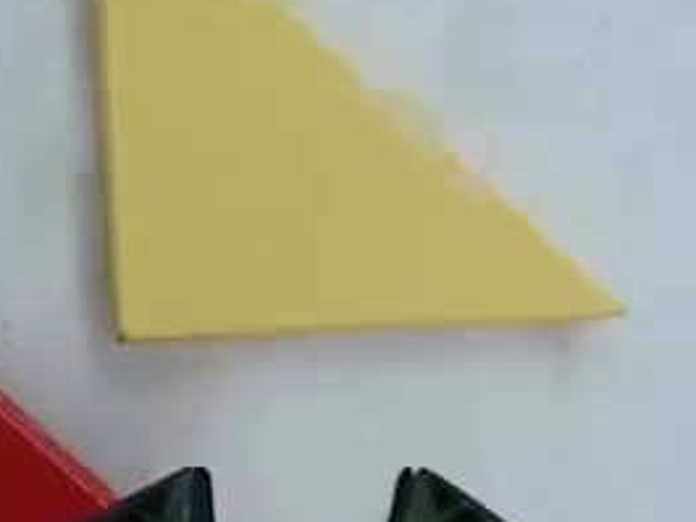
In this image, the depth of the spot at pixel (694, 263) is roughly 171 mm.
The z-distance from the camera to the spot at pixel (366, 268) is 157 mm.
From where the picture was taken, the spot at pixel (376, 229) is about 156 mm away.
